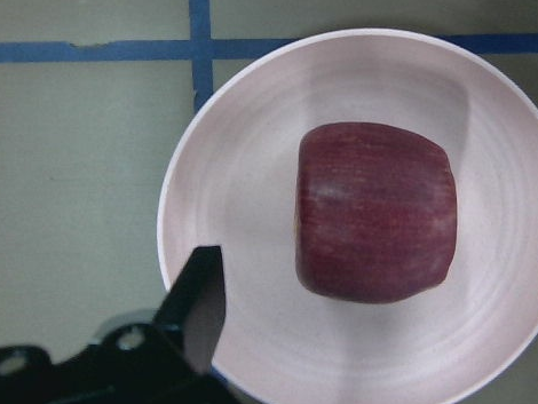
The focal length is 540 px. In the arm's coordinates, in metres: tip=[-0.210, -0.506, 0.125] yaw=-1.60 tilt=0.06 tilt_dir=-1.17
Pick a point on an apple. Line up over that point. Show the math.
Apple: at (376, 207)
Where the gripper would land: (372, 220)
Error right in the image ≈ 0.001 m
Error up in the image ≈ 0.004 m
Image right, in the arm's axes = (cos(yaw), sin(yaw)) = (cos(-1.60), sin(-1.60)) = (-0.029, -1.000)
Image up, in the arm's axes = (-sin(yaw), cos(yaw)) = (1.000, -0.029)
Move = error right * image right + error up * image up = 0.001 * (-0.029, -1.000) + 0.004 * (1.000, -0.029) = (0.004, -0.001) m
Target = tip + move = (-0.210, -0.506) + (0.004, -0.001) = (-0.206, -0.507) m
Distance to move = sqrt(0.004^2 + (-0.001)^2) = 0.004 m
Lined up already (within 0.02 m)? 0.004 < 0.02, so yes
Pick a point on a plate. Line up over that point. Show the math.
Plate: at (245, 156)
Where the gripper would land: (372, 220)
Error right in the image ≈ -0.056 m
Error up in the image ≈ 0.009 m
Image right, in the arm's axes = (cos(yaw), sin(yaw)) = (cos(-1.60), sin(-1.60)) = (-0.029, -1.000)
Image up, in the arm's axes = (-sin(yaw), cos(yaw)) = (1.000, -0.029)
Move = error right * image right + error up * image up = -0.056 * (-0.029, -1.000) + 0.009 * (1.000, -0.029) = (0.011, 0.056) m
Target = tip + move = (-0.210, -0.506) + (0.011, 0.056) = (-0.199, -0.450) m
Distance to move = sqrt(0.011^2 + 0.056^2) = 0.057 m
Lined up already (within 0.02 m)? 0.057 >= 0.02, so no
